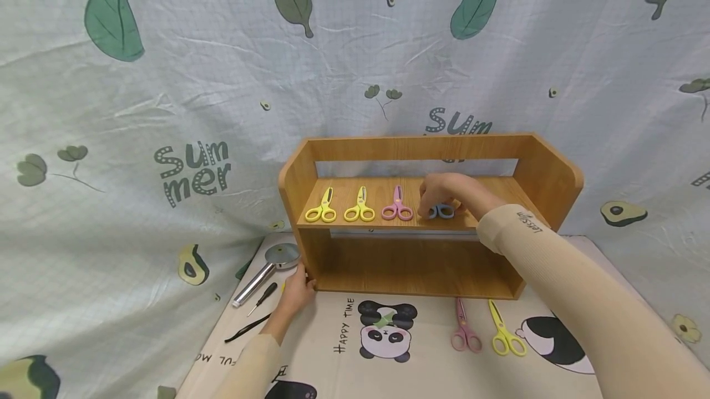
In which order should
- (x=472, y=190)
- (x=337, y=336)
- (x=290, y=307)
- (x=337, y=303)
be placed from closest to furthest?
1. (x=472, y=190)
2. (x=290, y=307)
3. (x=337, y=336)
4. (x=337, y=303)

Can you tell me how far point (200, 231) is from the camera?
1.756 feet

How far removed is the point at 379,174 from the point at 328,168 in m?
0.135

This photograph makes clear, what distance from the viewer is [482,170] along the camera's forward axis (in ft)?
2.175

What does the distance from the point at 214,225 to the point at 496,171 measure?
0.682 m

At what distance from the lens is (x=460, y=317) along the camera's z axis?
0.600 metres

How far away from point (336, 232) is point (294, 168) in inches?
15.01

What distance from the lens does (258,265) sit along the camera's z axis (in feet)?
2.440

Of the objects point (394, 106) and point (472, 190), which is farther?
point (394, 106)

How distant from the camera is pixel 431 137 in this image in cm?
57.7

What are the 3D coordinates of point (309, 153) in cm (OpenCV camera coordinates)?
(-10.9, -11.9, 60.5)

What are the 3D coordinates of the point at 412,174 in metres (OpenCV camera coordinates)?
(0.140, -0.073, 0.685)

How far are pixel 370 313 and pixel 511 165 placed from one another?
1.717 feet

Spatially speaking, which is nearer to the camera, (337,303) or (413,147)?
(413,147)

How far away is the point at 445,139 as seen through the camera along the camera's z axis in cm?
57.5

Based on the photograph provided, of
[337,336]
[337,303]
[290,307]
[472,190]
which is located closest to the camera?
[472,190]

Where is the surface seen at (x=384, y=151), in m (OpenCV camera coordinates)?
(0.061, -0.122, 0.604)

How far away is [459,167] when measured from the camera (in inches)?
26.15

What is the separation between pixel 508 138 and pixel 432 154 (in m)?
0.158

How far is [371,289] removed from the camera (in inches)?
26.31

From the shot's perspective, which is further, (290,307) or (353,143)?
(353,143)

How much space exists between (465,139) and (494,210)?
301 millimetres

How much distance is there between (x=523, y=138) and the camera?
0.555m
